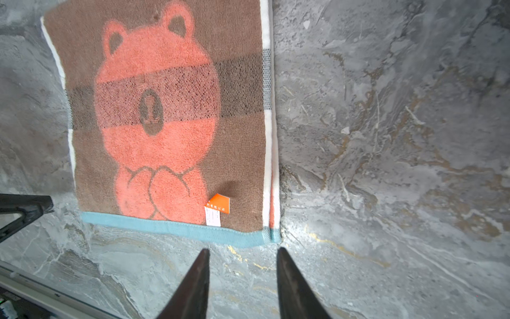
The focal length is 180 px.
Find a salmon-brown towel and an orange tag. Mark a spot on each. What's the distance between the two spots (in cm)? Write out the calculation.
Salmon-brown towel: pixel (165, 69), depth: about 18.1 cm
Orange tag: pixel (218, 203), depth: about 17.3 cm
Offset across the image: about 13.7 cm
Depth offset = 18.1 - 17.3 = 0.8 cm
Total distance = sqrt(offset across the image^2 + depth offset^2) = sqrt(13.7^2 + 0.8^2) = 13.7 cm
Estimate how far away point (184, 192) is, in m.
0.19
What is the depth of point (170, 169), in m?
0.19
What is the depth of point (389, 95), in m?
0.13
